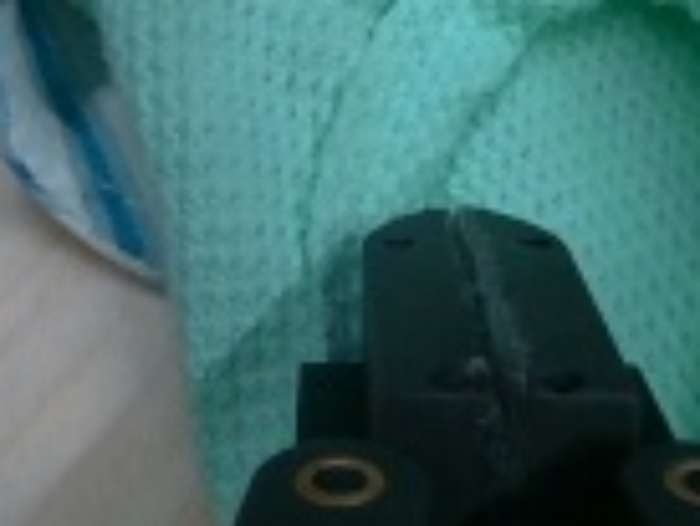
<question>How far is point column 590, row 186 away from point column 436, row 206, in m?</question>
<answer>The Euclidean distance from point column 590, row 186 to point column 436, row 206 measures 0.014 m.</answer>
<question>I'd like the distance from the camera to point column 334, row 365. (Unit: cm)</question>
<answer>The camera sees point column 334, row 365 at a depth of 8.7 cm.</answer>
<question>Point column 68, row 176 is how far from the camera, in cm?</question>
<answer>The range from the camera to point column 68, row 176 is 11.6 cm.</answer>
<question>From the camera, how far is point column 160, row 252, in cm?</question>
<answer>Point column 160, row 252 sits 11.2 cm from the camera.</answer>
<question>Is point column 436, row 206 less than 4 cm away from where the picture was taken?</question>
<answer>no</answer>
